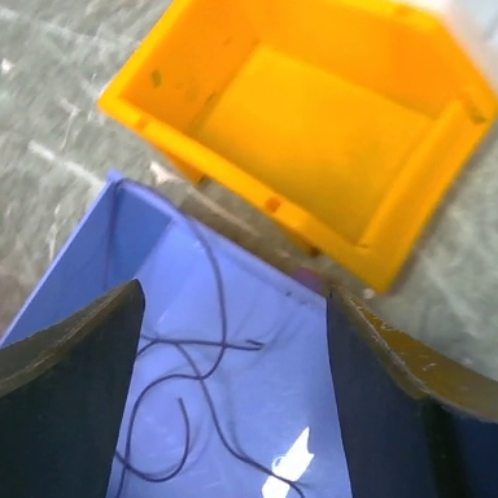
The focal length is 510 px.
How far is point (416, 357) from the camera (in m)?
0.09
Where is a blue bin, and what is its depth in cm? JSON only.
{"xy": [272, 393], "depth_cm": 28.2}
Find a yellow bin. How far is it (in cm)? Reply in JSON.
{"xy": [324, 97], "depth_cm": 32.7}
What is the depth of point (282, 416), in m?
0.28
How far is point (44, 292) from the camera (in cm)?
27.0
